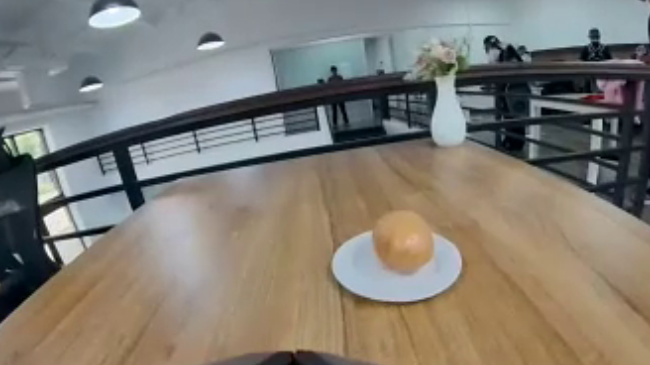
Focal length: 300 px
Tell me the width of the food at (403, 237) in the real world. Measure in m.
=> About 0.065 m.
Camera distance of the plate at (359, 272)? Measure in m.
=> About 0.342 m.
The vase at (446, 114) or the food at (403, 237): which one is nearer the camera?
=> The food.
